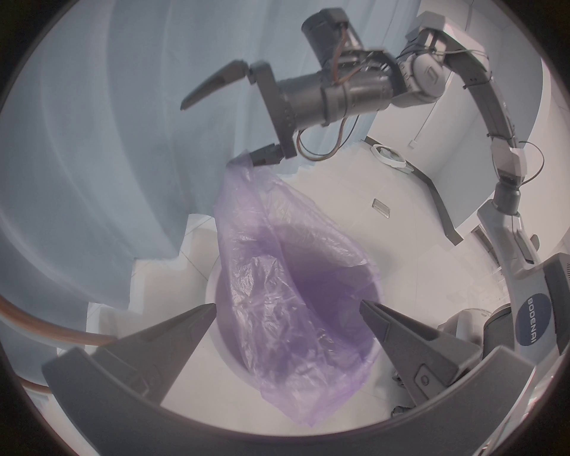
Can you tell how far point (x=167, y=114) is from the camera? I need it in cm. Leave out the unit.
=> 20.9
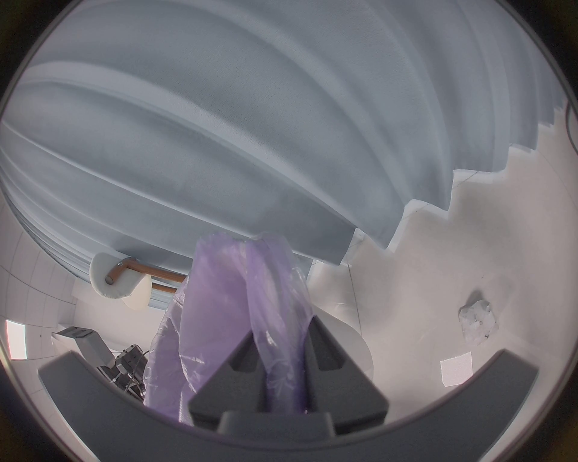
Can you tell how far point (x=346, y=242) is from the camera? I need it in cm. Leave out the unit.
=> 49.9
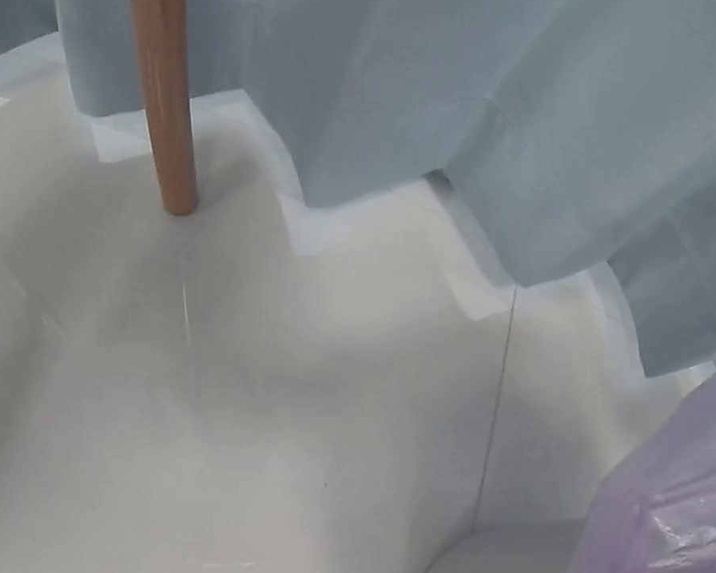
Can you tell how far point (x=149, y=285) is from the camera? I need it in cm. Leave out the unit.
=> 30.2
